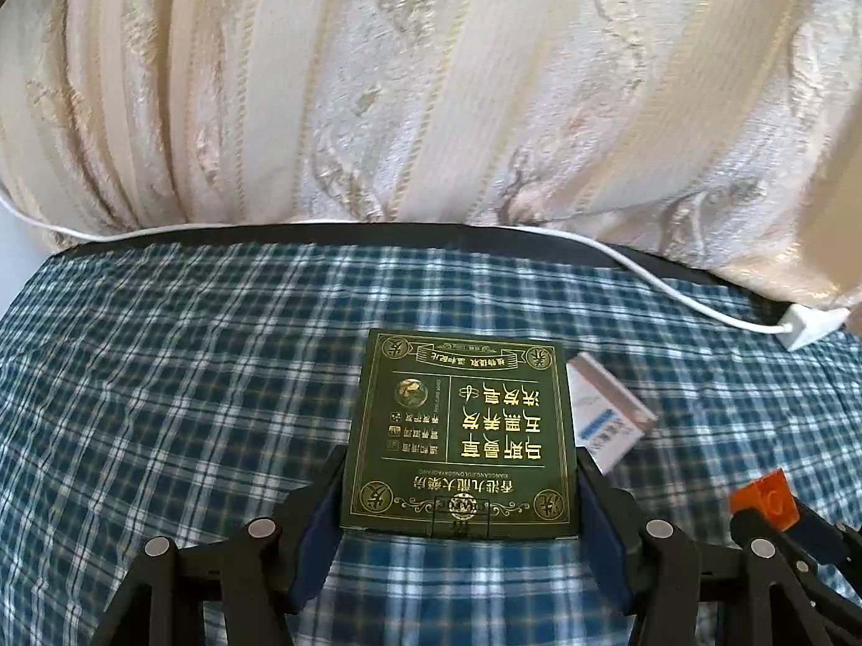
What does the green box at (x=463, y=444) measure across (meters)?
It measures about 0.064 m.

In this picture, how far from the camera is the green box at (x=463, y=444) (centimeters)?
Depth: 10.4 cm.

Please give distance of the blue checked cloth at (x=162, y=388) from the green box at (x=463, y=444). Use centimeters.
Roughly 21.9 cm in a straight line.

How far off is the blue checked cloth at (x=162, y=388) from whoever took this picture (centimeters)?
The depth is 19.8 cm.

